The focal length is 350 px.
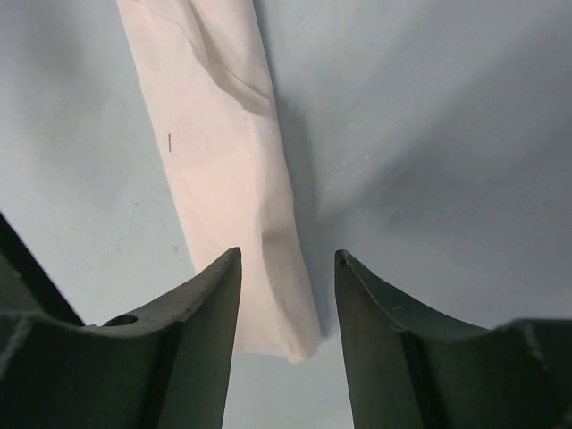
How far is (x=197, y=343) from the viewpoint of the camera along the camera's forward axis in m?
0.080

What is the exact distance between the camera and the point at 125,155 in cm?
21.9

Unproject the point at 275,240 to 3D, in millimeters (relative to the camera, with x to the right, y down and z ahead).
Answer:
(-7, 11, 160)

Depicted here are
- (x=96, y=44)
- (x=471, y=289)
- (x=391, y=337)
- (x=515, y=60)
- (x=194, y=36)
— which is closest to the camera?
(x=391, y=337)

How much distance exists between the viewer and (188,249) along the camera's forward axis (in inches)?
8.43

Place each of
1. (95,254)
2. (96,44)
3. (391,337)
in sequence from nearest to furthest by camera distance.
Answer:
(391,337), (96,44), (95,254)

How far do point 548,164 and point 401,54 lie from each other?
68 mm

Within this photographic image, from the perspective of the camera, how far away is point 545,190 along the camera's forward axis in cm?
12.7

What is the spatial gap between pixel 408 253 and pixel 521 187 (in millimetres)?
50

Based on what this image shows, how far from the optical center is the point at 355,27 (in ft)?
0.468

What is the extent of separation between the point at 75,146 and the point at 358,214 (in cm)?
20.1

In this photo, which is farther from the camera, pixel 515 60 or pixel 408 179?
pixel 408 179

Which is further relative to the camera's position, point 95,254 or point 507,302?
point 95,254

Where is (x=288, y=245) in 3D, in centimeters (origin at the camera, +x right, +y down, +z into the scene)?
(-0.1, 1.3, 16.3)

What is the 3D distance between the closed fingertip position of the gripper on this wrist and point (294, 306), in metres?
0.032

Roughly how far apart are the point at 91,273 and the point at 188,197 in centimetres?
12.7

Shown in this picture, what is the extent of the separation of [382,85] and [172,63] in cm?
11.3

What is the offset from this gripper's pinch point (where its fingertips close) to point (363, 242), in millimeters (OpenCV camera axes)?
(35, -5, 14)

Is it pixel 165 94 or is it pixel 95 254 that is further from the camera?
pixel 95 254

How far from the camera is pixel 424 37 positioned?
13.3 cm

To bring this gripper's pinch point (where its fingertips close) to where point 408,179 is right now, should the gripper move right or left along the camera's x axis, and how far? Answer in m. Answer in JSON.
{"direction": "right", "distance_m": 0.051}

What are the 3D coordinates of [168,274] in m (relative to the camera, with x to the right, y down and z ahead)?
(-0.079, 0.038, 0.227)

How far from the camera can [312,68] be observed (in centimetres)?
15.4

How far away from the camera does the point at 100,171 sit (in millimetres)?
232

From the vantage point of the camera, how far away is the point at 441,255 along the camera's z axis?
0.490 feet

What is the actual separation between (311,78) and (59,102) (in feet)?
0.604

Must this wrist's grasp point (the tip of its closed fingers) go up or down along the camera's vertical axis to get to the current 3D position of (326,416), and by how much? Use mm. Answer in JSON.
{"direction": "down", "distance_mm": 97}
